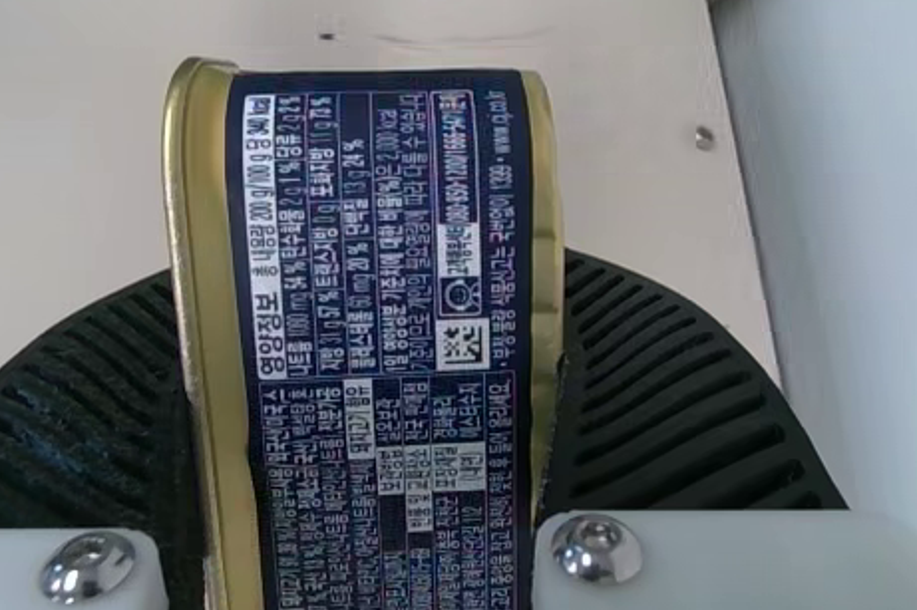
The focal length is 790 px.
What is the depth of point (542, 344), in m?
0.094
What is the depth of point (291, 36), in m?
0.384
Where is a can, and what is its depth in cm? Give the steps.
Pixel: (384, 330)
Opposite edges: (188, 385), (560, 351)
Size in the image = √((560 - 188)² + (385 - 351)²) = 374 px
Physical size ≈ 4.4 cm
Depth = focal length · physical size / size in the image = 790 · 4.4 / 374 = 9.3 cm
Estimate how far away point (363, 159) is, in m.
0.090
